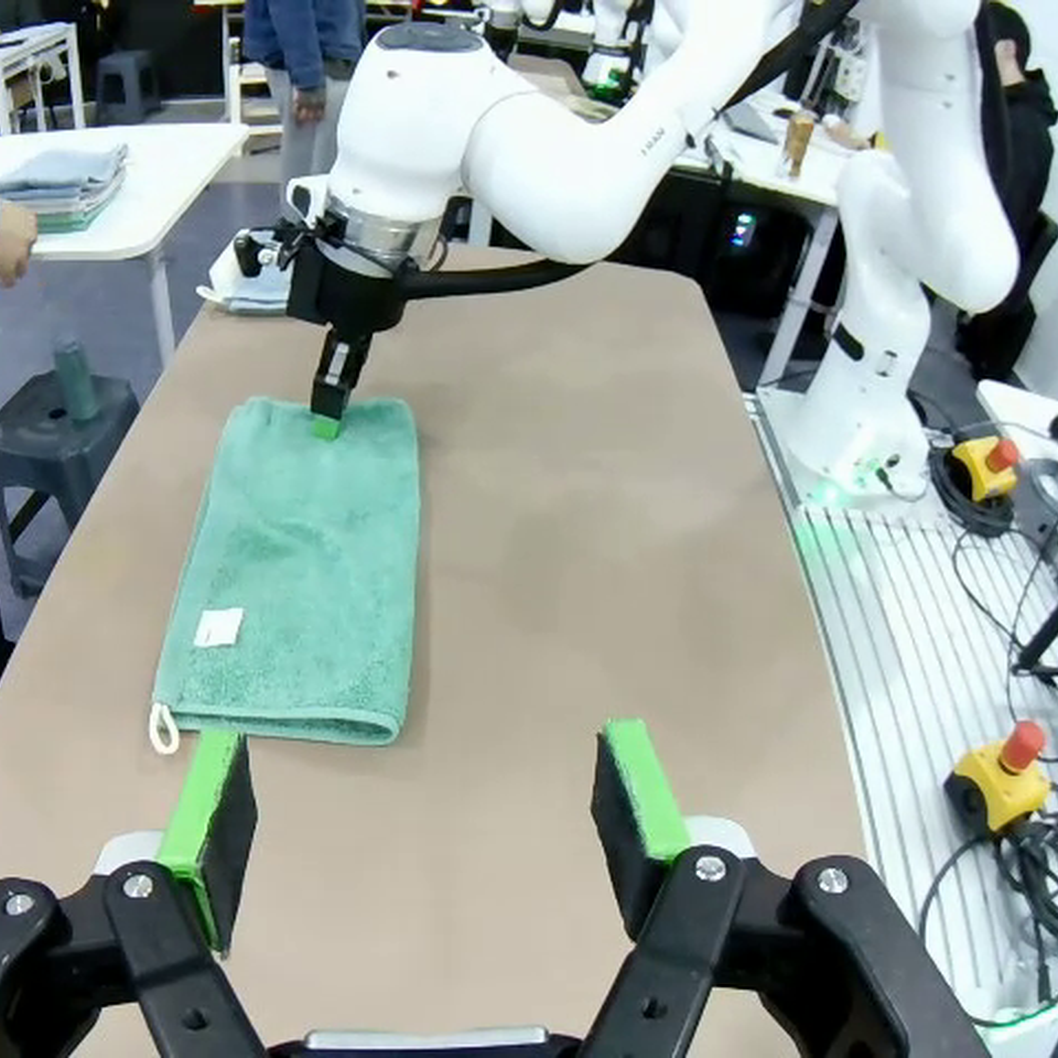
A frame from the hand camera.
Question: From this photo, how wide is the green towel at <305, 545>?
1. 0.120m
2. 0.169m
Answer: 2

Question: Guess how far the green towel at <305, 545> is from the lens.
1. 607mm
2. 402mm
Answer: 1

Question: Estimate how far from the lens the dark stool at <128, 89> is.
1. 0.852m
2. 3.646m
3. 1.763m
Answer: 2

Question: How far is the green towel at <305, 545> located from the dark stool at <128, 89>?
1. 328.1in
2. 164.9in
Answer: 2

